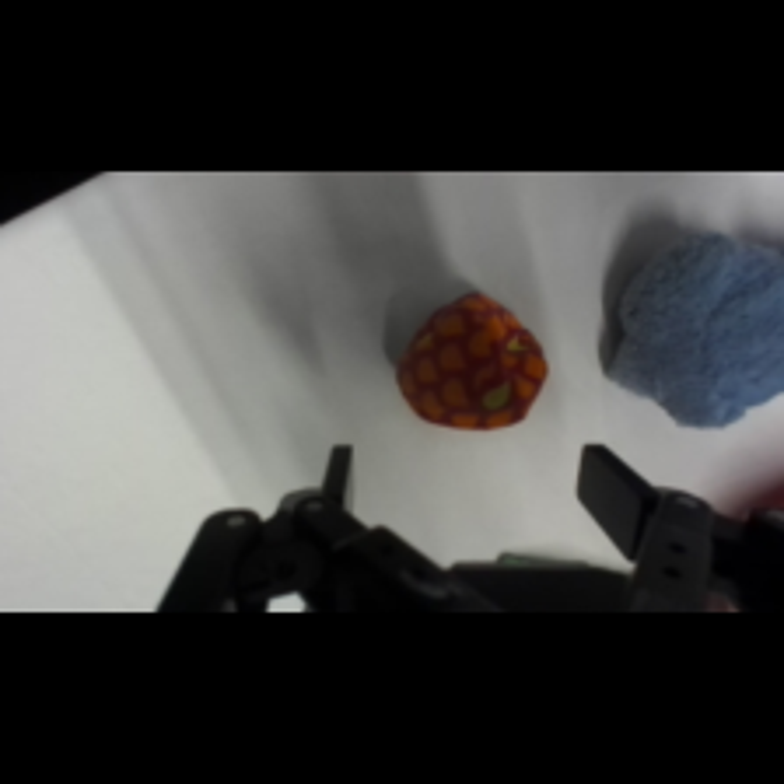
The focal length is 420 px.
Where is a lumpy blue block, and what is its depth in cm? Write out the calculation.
Position in the image: (705, 323)
Edges: (696, 239), (696, 425)
Size in the image = 425 − 239 = 186 px
Real size ≈ 7.8 cm
Depth = focal length × real size ÷ size in the image = 420 × 7.8 ÷ 186 = 17.6 cm
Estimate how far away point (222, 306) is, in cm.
21.1
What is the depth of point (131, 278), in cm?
20.5
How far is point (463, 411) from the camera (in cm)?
17.2
